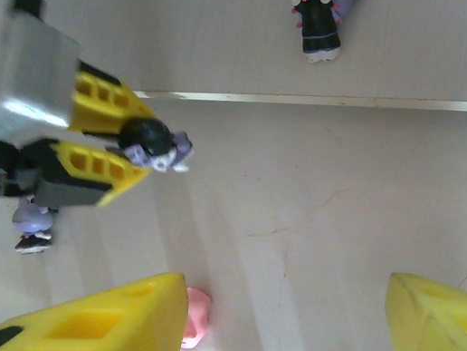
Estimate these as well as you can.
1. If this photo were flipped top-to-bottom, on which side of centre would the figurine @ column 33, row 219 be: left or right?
Left
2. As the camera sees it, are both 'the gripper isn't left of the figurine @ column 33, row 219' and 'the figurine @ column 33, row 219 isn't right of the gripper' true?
Yes
